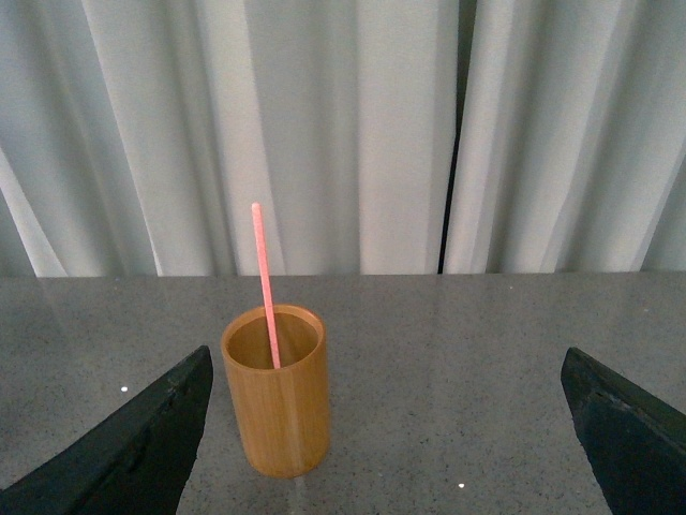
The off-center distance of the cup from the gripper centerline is 6cm left.
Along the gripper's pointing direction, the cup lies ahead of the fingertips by 14cm.
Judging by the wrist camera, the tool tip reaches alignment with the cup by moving down.
